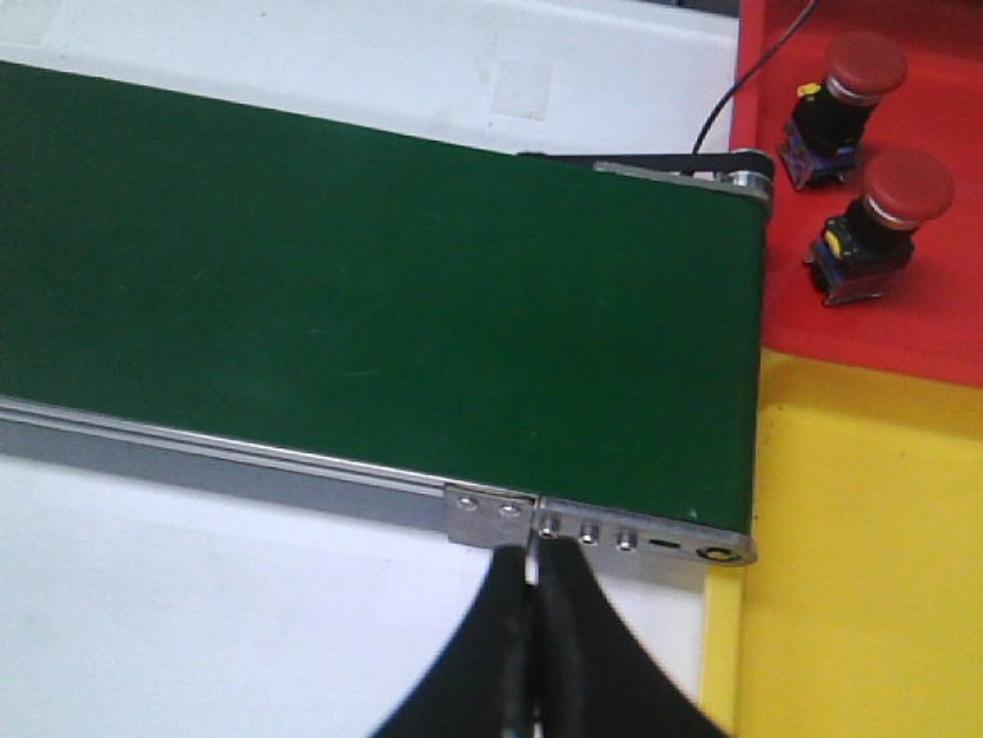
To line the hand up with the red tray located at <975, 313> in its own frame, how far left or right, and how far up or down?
The gripper should go 21.9cm right and 4.3cm down.
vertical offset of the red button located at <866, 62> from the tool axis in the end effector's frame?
It's 7.4cm up.
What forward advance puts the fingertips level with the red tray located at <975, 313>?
30.7cm or so.
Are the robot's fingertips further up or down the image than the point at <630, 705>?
The robot's fingertips are further up in the image.
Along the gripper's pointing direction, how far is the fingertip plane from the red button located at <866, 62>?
Approx. 31.7cm.
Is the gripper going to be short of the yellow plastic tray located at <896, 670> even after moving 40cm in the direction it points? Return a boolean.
false
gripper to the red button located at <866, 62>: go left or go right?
My answer: right.
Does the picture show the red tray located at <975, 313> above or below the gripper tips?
The red tray located at <975, 313> appears above the gripper tips in the picture.
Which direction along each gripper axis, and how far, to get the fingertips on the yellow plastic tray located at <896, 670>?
Go 14.5cm right, 15.8cm down and 17.9cm forward.
